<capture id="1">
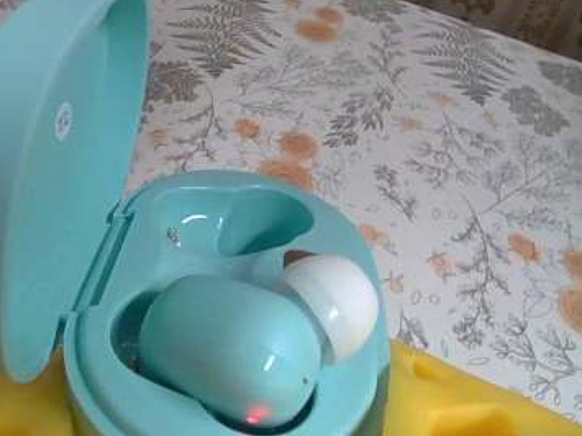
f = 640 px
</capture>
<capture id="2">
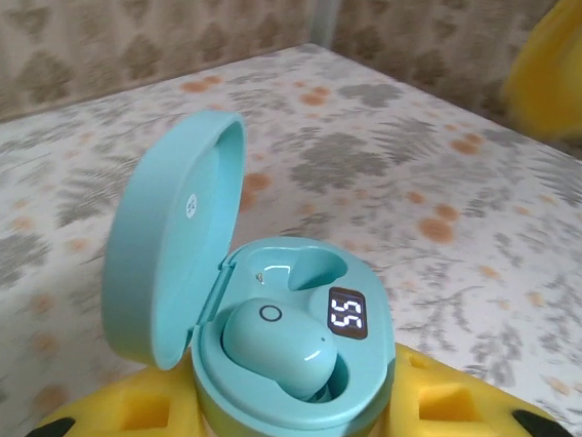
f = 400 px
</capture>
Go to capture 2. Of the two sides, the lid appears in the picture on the left.
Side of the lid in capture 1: left.
